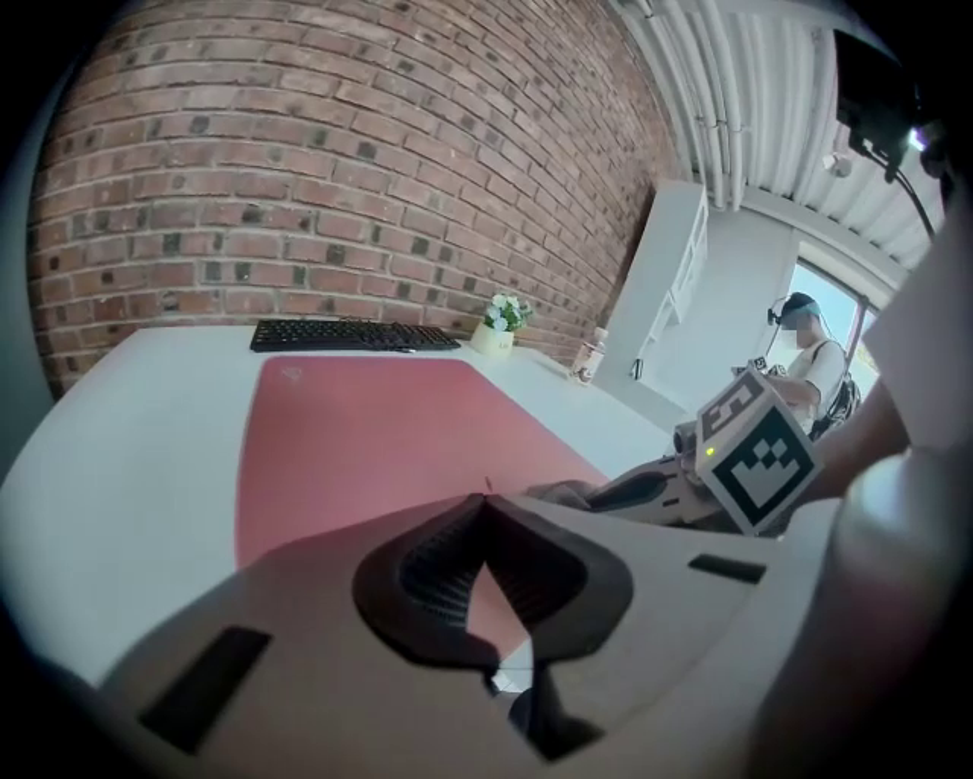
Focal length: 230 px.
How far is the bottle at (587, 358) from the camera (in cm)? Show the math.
Actual span ≈ 17.2 cm
Opposite edges: (577, 380), (603, 328)
Span in the image = √((603 - 577)² + (380 - 328)²) = 58 px
Distance = focal length × actual span / span in the image = 230 × 17.2 / 58 = 68.2 cm
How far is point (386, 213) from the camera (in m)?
0.42
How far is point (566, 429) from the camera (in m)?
0.40
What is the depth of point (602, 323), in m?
1.31
